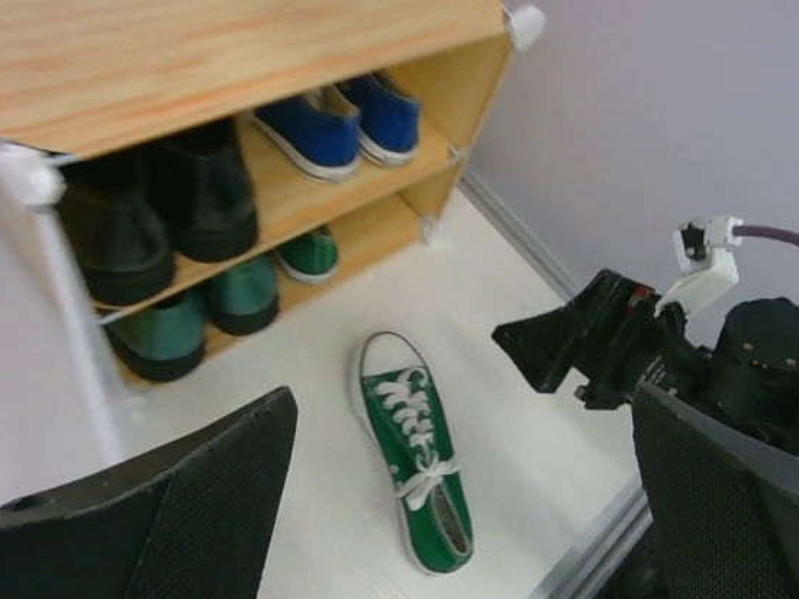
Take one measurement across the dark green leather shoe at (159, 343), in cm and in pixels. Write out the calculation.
Real size ≈ 8.0 cm
Edge pixels: (122, 360), (204, 324)
Size in the image = √((204 - 122)² + (360 - 324)²) = 90 px
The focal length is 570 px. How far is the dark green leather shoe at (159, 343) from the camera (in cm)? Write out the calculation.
Depth = focal length · real size / size in the image = 570 · 8.0 / 90 = 50.7 cm
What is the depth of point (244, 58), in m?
0.372
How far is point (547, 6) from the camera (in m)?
0.679
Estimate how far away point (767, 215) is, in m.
0.625
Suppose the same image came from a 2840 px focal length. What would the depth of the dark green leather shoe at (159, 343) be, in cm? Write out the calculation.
Depth = focal length · real size / size in the image = 2840 · 8.0 / 90 = 252.4 cm
